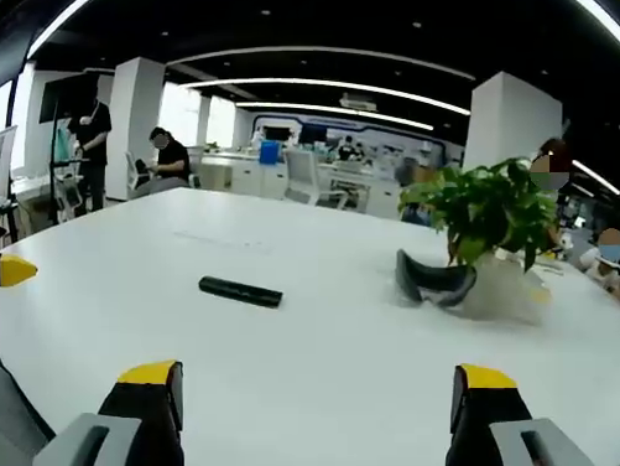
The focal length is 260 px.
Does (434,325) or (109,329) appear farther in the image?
(434,325)

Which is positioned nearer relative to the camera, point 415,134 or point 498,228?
point 498,228

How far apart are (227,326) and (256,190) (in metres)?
2.573

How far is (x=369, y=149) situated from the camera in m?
4.636

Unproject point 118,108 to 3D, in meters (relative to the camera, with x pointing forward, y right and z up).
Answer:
(2.770, -2.845, 1.869)

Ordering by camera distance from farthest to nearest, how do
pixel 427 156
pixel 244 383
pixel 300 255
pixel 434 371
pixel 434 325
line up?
pixel 427 156 → pixel 300 255 → pixel 434 325 → pixel 434 371 → pixel 244 383

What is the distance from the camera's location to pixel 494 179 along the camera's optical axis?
1.452ft

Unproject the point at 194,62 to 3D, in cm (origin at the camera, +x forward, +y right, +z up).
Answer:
(350.0, -199.8, 296.3)

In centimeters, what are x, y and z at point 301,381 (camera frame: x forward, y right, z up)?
(26.9, -1.1, -17.2)

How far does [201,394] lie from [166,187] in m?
2.448

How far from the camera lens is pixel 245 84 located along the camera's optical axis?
15.021 feet

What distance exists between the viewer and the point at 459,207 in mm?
474

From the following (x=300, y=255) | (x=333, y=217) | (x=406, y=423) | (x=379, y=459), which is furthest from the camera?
(x=333, y=217)

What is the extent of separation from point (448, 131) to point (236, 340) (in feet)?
17.945

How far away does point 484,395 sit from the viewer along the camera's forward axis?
65mm

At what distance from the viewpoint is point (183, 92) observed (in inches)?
159.91

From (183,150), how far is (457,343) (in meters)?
2.752

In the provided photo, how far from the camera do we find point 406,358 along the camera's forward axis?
1.039ft

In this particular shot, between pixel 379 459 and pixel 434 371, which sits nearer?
pixel 379 459

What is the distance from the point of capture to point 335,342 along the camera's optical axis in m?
0.343

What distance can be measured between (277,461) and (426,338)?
29.1 cm

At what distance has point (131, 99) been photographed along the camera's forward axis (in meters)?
2.737

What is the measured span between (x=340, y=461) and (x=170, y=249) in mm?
556
